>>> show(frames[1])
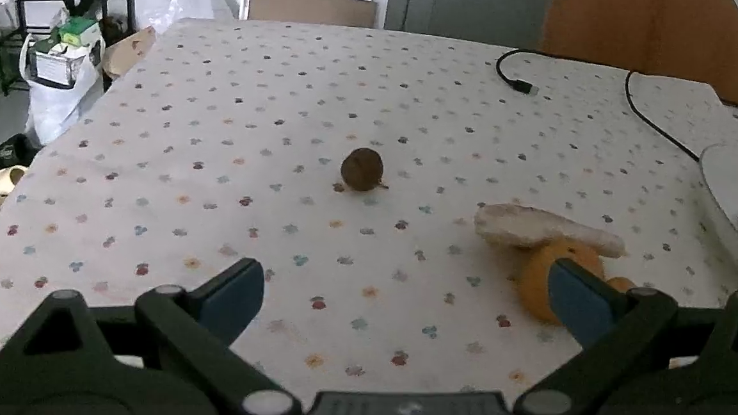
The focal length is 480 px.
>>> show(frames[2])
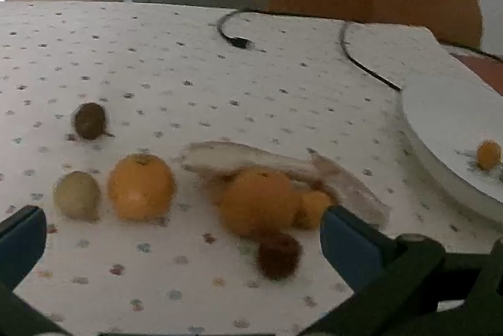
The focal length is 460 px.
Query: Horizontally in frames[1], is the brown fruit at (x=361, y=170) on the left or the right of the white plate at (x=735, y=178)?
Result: left
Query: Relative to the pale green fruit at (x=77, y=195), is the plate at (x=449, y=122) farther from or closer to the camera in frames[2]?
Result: farther
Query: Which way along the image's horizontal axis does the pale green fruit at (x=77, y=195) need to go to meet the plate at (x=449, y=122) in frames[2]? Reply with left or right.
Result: right
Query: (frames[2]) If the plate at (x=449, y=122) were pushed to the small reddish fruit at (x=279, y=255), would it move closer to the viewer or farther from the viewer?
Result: closer
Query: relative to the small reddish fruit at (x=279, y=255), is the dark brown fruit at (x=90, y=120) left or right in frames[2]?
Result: left
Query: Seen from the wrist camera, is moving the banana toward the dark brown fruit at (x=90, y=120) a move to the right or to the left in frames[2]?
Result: left
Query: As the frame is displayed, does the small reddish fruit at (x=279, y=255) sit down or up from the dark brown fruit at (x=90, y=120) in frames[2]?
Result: down
